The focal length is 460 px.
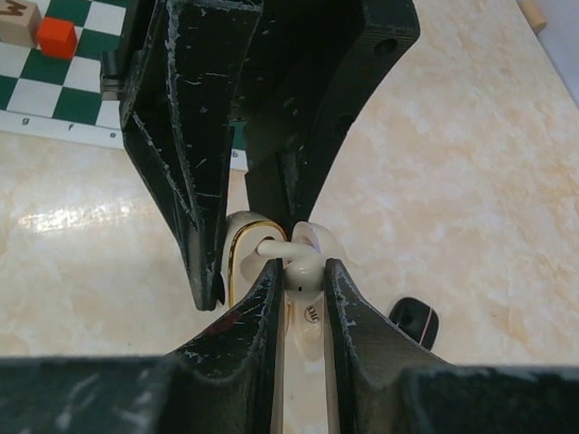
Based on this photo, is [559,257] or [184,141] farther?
[559,257]

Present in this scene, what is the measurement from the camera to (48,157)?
41.0 cm

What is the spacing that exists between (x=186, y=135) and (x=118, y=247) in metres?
0.284

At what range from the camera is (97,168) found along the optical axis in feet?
1.367

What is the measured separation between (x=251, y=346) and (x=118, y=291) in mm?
329

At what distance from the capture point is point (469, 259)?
463 mm

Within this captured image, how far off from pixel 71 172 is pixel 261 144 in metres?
0.284

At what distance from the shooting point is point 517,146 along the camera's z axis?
541 mm

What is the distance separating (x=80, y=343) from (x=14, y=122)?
0.205 metres

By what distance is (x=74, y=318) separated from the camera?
1.200 ft

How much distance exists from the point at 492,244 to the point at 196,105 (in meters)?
0.427

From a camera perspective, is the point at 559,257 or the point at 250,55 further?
the point at 559,257

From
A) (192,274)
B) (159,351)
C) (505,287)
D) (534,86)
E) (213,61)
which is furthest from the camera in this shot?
(534,86)

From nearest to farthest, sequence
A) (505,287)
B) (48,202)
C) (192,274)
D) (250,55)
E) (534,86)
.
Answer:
(250,55) → (192,274) → (48,202) → (505,287) → (534,86)

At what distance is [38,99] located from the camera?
428 mm

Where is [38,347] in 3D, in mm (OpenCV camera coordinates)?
(-185, 97, 353)

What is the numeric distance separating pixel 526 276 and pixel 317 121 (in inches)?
16.11

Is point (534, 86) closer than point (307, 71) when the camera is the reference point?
No

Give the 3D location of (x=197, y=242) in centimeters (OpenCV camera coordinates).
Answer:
(-3.2, 0.9, 16.5)

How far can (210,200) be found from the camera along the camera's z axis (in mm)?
154

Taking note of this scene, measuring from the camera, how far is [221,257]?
0.168 meters

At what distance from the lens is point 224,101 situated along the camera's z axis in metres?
0.133

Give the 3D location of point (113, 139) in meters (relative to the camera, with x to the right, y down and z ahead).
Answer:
(-0.160, -0.071, 0.429)
